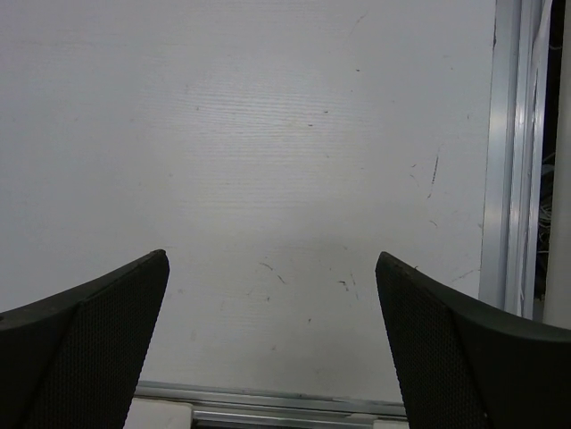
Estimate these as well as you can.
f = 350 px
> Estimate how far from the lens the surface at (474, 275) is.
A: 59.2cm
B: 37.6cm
B: 37.6cm
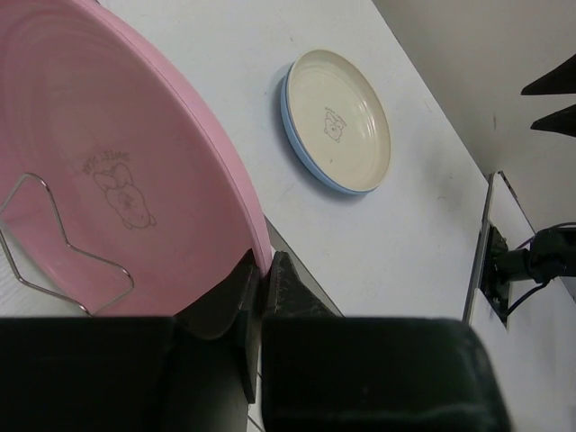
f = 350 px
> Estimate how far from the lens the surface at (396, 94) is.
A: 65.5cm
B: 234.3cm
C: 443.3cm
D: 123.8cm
A: 65.5cm
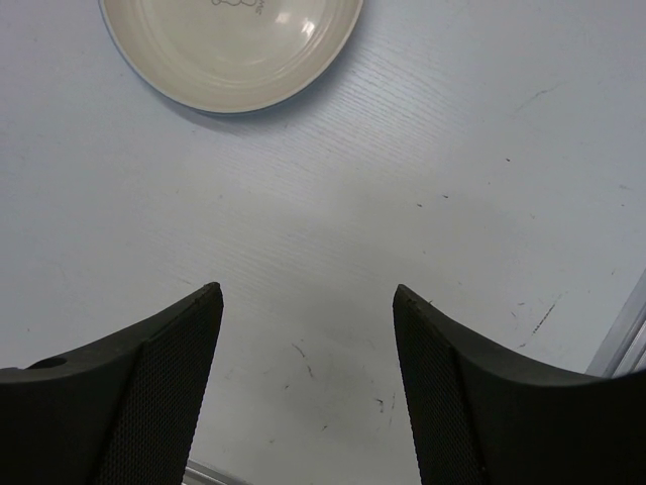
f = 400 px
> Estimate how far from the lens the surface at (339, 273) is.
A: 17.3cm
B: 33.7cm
B: 33.7cm
